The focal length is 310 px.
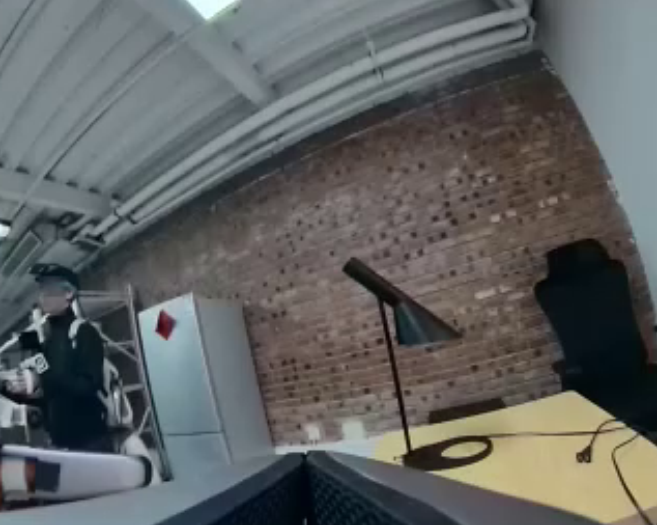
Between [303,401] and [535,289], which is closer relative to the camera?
[535,289]

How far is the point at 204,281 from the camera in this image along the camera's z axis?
2.489m

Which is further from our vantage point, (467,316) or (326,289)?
(326,289)

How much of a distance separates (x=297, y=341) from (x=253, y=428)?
684 mm

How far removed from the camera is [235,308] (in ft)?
7.205

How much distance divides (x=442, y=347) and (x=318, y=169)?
1.496m

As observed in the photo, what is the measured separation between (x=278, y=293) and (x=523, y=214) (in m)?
1.703

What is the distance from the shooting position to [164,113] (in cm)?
208.1

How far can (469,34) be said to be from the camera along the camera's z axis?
1.704m

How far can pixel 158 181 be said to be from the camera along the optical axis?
2.232 metres

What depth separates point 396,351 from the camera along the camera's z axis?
1891mm

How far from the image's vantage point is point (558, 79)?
1756 millimetres

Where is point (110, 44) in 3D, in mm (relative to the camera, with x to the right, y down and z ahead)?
(-1223, -1311, 1398)

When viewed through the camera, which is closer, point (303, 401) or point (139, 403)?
point (303, 401)

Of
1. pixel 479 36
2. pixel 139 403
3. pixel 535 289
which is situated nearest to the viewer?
pixel 535 289

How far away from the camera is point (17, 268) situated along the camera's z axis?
2.595 meters

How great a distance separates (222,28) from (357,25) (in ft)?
2.850

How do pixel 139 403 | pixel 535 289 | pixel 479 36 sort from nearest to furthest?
pixel 535 289 < pixel 479 36 < pixel 139 403

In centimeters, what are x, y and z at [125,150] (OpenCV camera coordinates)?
(-168.5, -98.7, 227.6)

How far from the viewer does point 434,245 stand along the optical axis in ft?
6.271

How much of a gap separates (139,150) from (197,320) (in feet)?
5.495

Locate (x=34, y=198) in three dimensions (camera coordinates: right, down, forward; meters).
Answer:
(-2.450, -0.620, 1.986)

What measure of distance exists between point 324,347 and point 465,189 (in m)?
1.378
